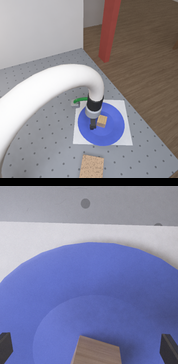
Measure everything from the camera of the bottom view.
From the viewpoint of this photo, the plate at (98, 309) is 157 millimetres away.
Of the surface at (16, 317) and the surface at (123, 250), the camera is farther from the surface at (16, 317).
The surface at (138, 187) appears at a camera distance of 136 millimetres.
